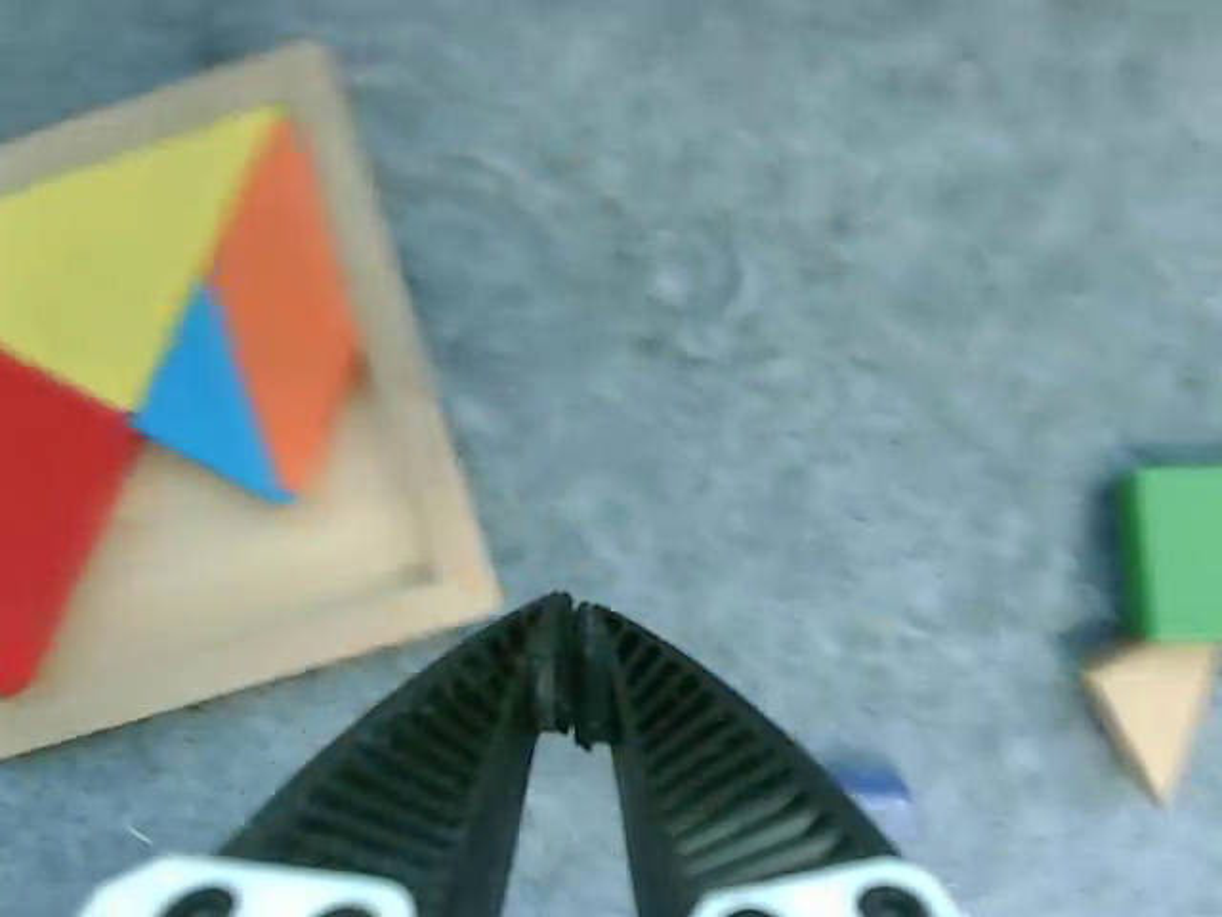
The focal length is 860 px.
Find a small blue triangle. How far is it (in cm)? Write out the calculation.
Position in the image: (197, 411)
Opposite edges: (142, 432), (245, 393)
Size in pixels = sqrt((245 - 142)^2 + (432 - 393)^2) = 110 px
True size ≈ 2.2 cm
Distance from the camera = focal length * true size / size in pixels = 860 * 2.2 / 110 = 17.2 cm
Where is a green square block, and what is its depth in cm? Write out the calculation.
Position in the image: (1169, 505)
Opposite edges: (1171, 467), (1171, 640)
Size in pixels = 640 - 467 = 173 px
True size ≈ 3.4 cm
Distance from the camera = focal length * true size / size in pixels = 860 * 3.4 / 173 = 16.9 cm
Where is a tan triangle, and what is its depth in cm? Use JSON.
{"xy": [1148, 688], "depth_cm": 17.4}
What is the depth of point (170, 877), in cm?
7.2
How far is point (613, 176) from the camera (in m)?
0.176
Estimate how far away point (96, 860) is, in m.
0.195
